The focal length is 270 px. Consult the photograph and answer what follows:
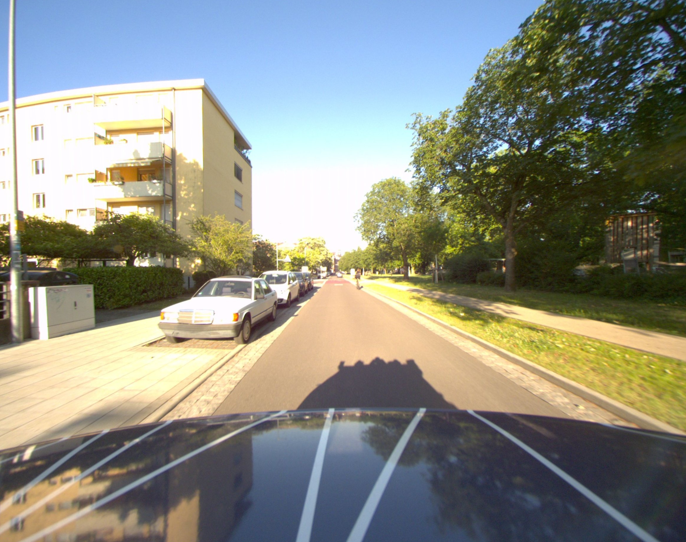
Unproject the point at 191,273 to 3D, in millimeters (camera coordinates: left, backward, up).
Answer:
(11376, -19619, -213)

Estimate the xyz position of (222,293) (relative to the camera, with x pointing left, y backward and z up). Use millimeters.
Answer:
(3344, -7321, -638)

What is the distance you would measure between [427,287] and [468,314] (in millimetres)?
12285

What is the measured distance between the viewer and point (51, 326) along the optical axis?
5441mm

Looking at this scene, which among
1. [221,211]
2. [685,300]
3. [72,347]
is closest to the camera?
[72,347]

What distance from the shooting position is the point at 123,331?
22.4ft

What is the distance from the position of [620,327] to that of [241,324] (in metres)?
8.88

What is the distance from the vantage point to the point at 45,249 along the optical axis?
30.9 ft

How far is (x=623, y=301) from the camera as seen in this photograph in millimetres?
9744

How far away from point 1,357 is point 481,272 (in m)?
22.5

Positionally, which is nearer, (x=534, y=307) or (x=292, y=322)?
(x=292, y=322)

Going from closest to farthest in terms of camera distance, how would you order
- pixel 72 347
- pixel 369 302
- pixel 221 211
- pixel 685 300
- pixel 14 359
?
1. pixel 14 359
2. pixel 72 347
3. pixel 685 300
4. pixel 369 302
5. pixel 221 211

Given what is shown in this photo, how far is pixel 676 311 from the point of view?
7947 mm

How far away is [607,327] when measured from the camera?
6878mm

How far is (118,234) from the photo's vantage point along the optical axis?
10481 millimetres

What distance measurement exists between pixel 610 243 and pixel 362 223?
20352 mm

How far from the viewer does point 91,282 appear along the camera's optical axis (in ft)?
30.6

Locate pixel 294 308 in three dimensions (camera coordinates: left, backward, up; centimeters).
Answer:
(225, -1222, -171)

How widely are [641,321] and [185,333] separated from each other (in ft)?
34.1

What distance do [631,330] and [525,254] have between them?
8803 millimetres

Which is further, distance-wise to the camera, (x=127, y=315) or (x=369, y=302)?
(x=369, y=302)

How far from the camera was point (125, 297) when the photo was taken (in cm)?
954

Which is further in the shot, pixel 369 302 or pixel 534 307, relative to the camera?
pixel 369 302
